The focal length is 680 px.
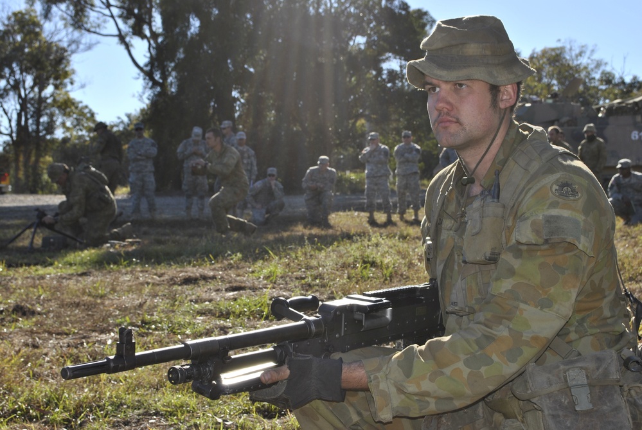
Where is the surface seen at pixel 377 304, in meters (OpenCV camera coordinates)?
(0.22, 0.35, 2.65)

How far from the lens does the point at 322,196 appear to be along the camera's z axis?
1451cm

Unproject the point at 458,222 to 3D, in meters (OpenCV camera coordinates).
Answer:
(0.59, 0.03, 2.90)

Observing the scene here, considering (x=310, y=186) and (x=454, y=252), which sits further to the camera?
(x=310, y=186)

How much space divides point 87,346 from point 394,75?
27038 millimetres

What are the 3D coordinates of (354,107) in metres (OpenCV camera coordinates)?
(1.49, -4.82, 30.31)

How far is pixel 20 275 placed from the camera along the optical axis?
8367 mm

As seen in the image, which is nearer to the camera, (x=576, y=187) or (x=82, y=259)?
(x=576, y=187)

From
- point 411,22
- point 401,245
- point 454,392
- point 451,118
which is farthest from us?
point 411,22

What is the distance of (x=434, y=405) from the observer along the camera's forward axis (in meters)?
2.28

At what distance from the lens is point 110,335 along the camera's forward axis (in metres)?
5.55

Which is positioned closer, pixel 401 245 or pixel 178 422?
pixel 178 422

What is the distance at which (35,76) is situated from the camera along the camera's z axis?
1373 inches

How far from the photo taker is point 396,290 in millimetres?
2947

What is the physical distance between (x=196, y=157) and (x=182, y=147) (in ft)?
1.29

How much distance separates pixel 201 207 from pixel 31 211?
571 cm

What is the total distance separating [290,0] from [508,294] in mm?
24699

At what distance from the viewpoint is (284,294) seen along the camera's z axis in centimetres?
668

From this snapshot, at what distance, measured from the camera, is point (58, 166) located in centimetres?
1079

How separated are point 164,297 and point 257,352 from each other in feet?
15.3

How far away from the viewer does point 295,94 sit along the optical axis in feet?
86.3

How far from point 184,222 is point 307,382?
12.6 metres

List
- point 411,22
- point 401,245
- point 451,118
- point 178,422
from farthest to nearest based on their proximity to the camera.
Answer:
point 411,22, point 401,245, point 178,422, point 451,118
